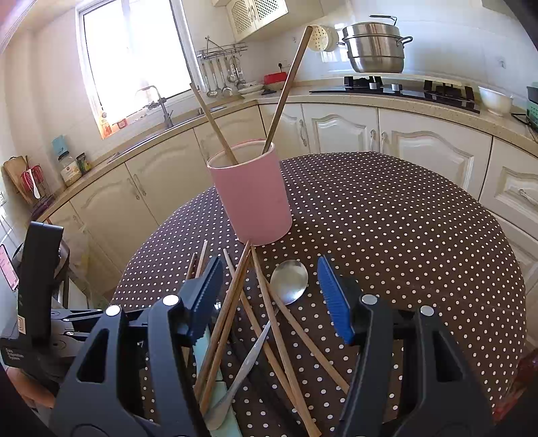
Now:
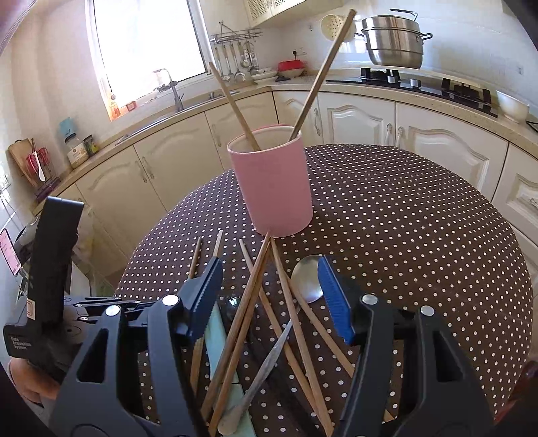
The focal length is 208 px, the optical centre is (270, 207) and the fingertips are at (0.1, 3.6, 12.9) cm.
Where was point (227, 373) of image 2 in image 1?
[210, 371]
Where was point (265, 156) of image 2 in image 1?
[241, 169]
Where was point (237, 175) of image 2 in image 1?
[218, 189]
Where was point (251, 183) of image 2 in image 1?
[230, 196]
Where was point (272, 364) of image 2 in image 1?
[253, 362]
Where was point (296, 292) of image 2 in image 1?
[274, 295]
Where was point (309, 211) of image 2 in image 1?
[287, 220]
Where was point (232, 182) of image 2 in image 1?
[218, 196]
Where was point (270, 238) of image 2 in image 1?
[250, 247]
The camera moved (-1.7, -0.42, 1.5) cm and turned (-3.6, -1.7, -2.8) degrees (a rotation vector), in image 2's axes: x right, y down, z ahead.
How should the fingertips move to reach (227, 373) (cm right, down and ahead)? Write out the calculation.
Match in image 1: (210, 371)
Lens distortion: significant, but it mostly cancels in the depth
Without the rotation = (210, 371) rotated by (3.6, 1.7, 2.8) degrees = (212, 347)
Parallax in y = 347 - 373 = -26 px
Pixels from centre = 347 - 207 = 140 px
Depth = (focal length * move down - pixels from centre * move ahead) / parallax = (208 * (-0.42) - 140 * 1.5) / (-26) = (-87.36 - 210) / (-26) = -297.36 / (-26) = 11.4 cm
Right of the camera ≈ -3.2 cm
Down from the camera ≈ 12.3 cm
From the fingertips = (right, down, depth) - fingertips = (-3.2, 12.3, 11.4) - (0.1, 3.6, 12.9) = (-3.3, 8.7, -1.5) cm
Would closing now pinch that exact spot? no
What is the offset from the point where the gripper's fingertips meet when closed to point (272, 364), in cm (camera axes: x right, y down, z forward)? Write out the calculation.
Match in image 1: (253, 362)
Lens distortion: significant, but it mostly cancels in the depth
Without the rotation = (253, 362) rotated by (3.6, 1.7, 2.8) degrees = (253, 341)
Parallax in y = 341 - 364 = -23 px
Pixels from centre = 341 - 207 = 134 px
Depth = (focal length * move down - pixels from centre * move ahead) / parallax = (208 * (-0.42) - 134 * 1.5) / (-23) = (-87.36 - 201) / (-23) = -288.36 / (-23) = 12.5 cm
Right of the camera ≈ 0.2 cm
Down from the camera ≈ 12.0 cm
From the fingertips = (right, down, depth) - fingertips = (0.2, 12.0, 12.5) - (0.1, 3.6, 12.9) = (0.1, 8.4, -0.4) cm
Would closing now pinch that exact spot? no
